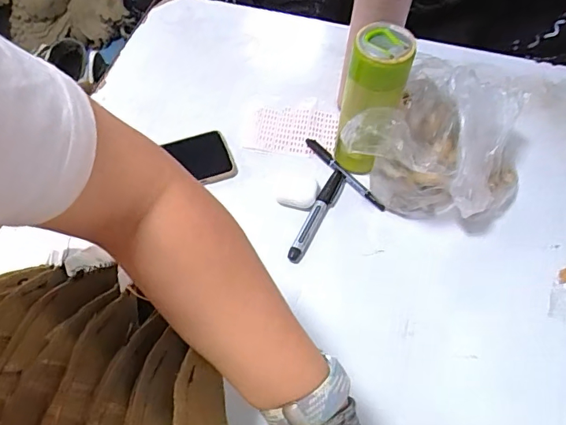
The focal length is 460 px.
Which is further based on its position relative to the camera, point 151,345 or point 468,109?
point 468,109

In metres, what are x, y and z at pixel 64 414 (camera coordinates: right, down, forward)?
(-0.145, 0.135, 0.305)

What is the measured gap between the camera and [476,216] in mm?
574

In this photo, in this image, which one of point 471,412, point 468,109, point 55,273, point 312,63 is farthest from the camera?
point 312,63

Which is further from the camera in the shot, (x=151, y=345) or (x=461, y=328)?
(x=461, y=328)

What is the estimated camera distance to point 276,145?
653 millimetres

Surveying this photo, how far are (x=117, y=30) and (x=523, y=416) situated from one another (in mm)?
2093

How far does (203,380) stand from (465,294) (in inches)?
12.80

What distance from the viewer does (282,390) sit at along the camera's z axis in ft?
1.040

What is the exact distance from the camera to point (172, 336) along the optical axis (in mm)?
352

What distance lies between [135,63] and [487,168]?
58.6cm

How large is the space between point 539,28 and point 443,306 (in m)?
1.256

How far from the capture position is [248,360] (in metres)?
0.309

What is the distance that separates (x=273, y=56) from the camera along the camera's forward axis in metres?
0.777

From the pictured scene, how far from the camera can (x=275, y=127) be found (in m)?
0.665

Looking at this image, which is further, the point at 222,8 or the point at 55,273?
the point at 222,8

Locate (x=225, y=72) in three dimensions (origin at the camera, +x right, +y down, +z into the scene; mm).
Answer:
(-99, -242, 794)

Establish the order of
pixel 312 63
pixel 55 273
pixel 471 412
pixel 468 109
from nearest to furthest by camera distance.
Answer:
pixel 55 273 → pixel 471 412 → pixel 468 109 → pixel 312 63

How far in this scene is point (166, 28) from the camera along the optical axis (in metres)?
0.795

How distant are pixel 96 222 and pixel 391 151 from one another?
32.4 centimetres

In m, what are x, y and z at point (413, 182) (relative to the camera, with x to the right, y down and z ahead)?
(0.163, -0.037, 0.573)

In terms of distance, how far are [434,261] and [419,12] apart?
1.092 metres

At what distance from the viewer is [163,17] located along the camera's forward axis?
794mm
